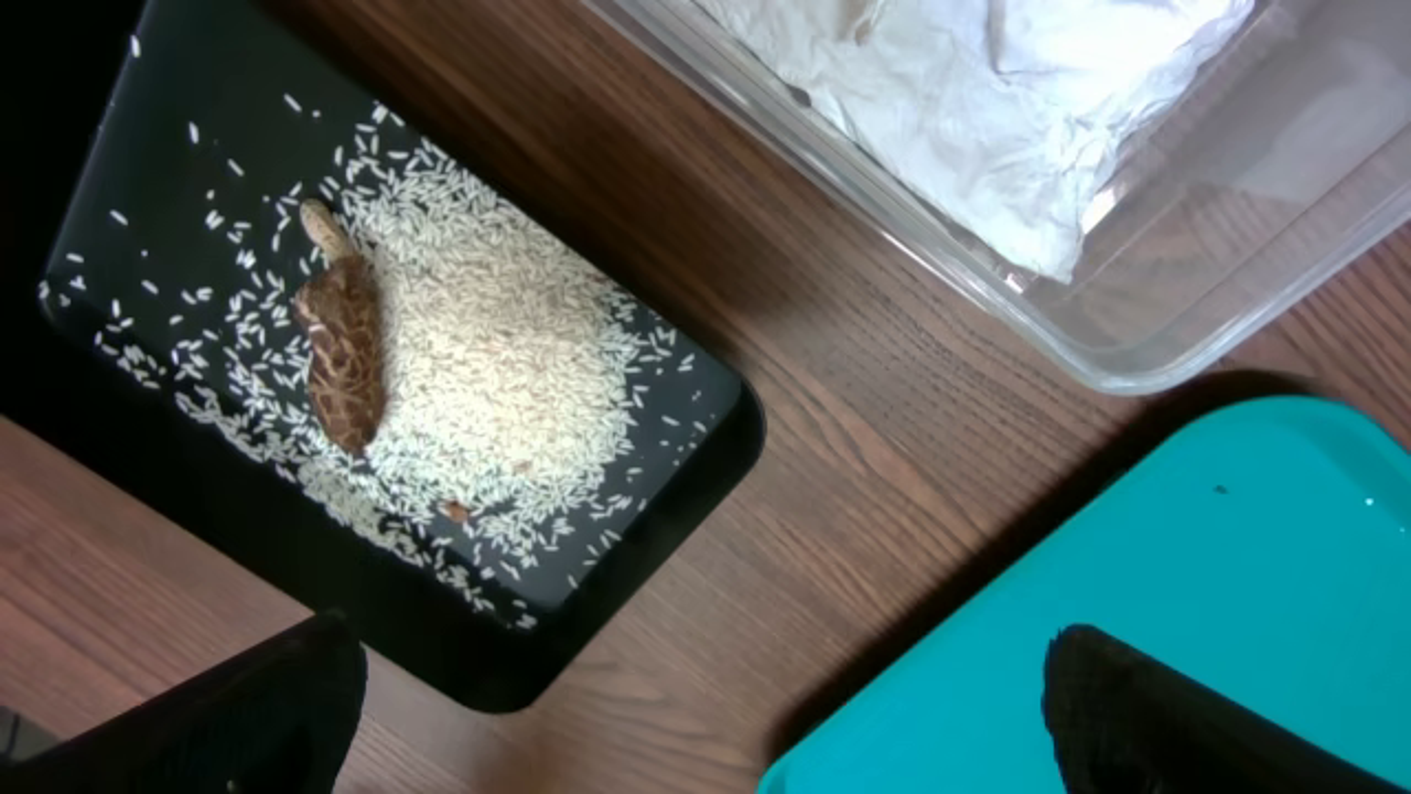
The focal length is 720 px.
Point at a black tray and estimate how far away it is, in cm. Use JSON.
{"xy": [217, 67], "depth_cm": 24.6}
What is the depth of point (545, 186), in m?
0.25
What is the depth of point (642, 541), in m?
0.30
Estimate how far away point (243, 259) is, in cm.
27.1
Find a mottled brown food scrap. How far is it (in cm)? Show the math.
Location: (336, 301)
Edge pixels: (323, 206), (354, 453)
Span in pixels = √((354 − 323)² + (453 − 206)²) = 249 px
Real span ≈ 9.2 cm
Depth = focal length × real span ÷ span in pixels = 720 × 9.2 ÷ 249 = 26.6 cm
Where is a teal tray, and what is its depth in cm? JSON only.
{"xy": [1231, 561], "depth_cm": 27.9}
